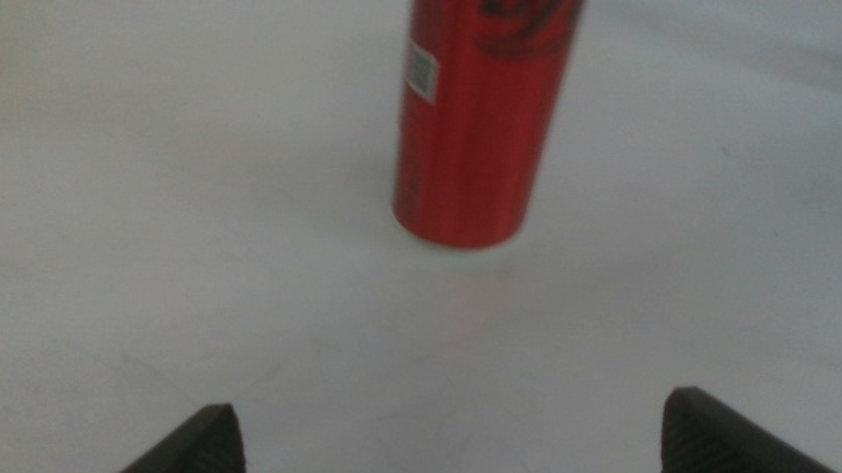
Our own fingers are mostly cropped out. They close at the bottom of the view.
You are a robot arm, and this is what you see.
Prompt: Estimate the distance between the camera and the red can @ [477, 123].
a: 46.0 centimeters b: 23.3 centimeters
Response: b: 23.3 centimeters

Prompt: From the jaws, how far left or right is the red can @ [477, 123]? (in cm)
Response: Right 1.1 centimeters.

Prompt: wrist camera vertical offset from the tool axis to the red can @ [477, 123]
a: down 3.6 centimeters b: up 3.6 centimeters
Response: b: up 3.6 centimeters

